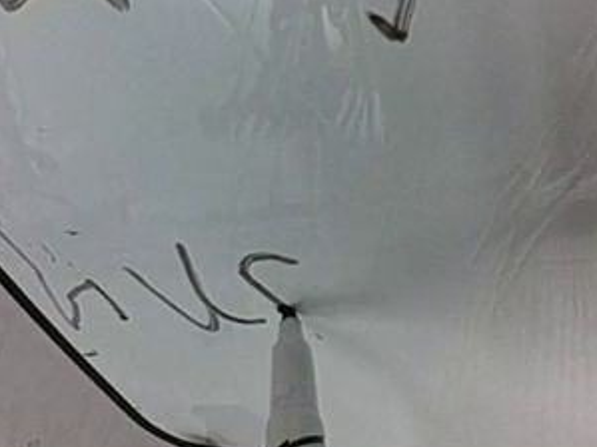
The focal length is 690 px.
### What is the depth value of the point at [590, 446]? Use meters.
0.153

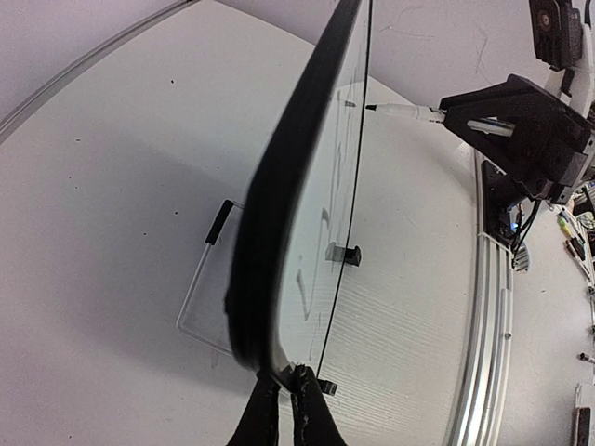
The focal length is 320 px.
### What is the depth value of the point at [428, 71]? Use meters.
0.578

